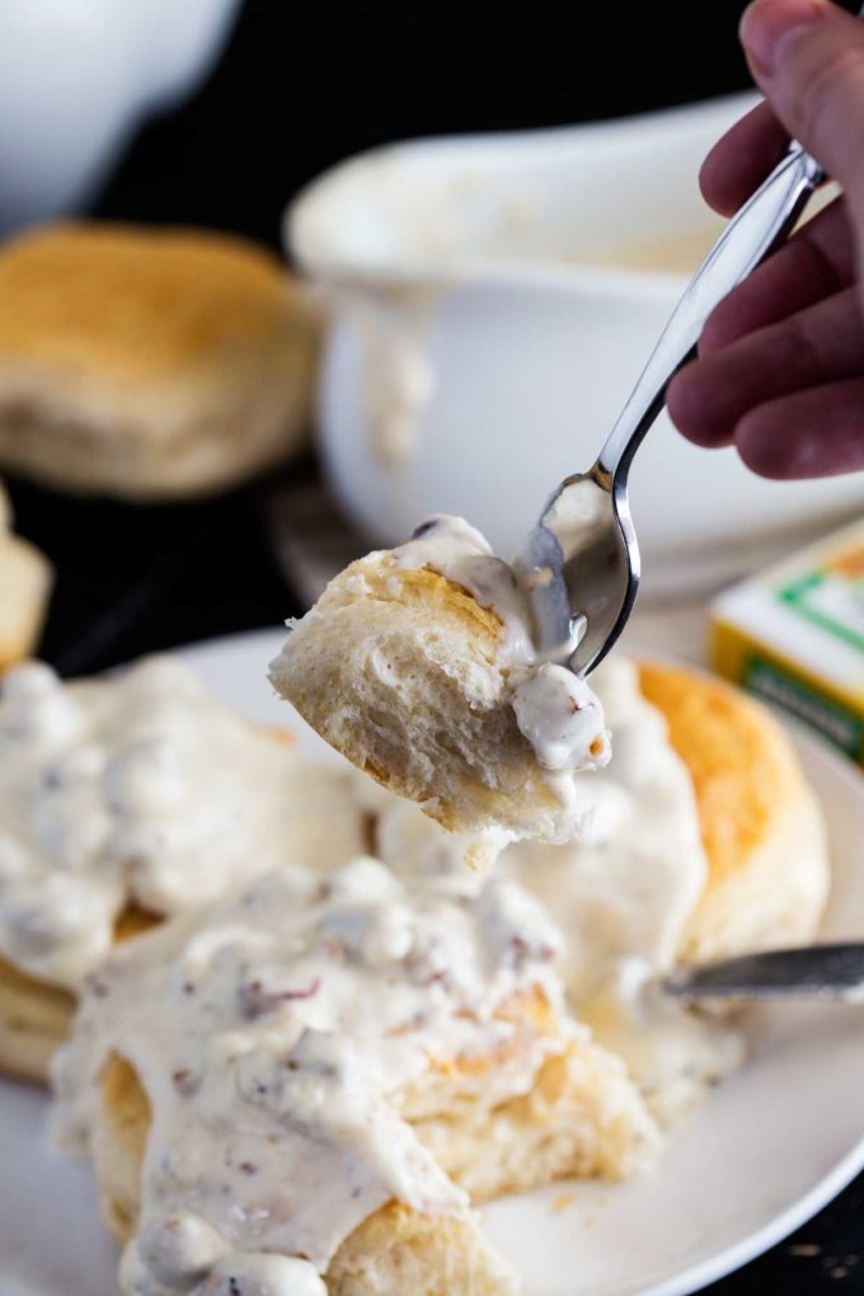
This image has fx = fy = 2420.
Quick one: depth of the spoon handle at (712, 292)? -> 38.4 centimetres
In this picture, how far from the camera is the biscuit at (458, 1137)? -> 42.4 centimetres
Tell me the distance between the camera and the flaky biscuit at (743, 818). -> 47.0 centimetres
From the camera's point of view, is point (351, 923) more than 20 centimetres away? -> yes
